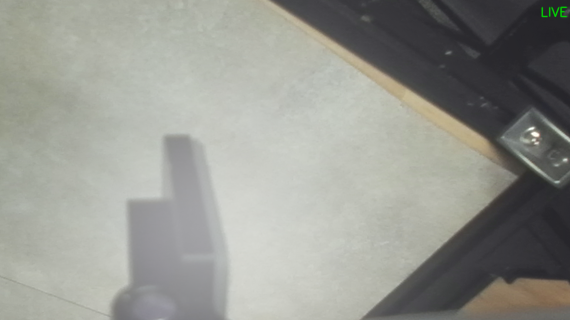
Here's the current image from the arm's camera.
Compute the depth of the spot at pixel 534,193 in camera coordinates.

36.4 centimeters or so.

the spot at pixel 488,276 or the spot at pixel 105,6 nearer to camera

The spot at pixel 105,6, it seems.

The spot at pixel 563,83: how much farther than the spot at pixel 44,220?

Estimated 9.1 centimeters.

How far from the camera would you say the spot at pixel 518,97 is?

It's about 34.5 centimeters away.

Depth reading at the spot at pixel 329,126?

It's roughly 32.6 centimeters from the lens.

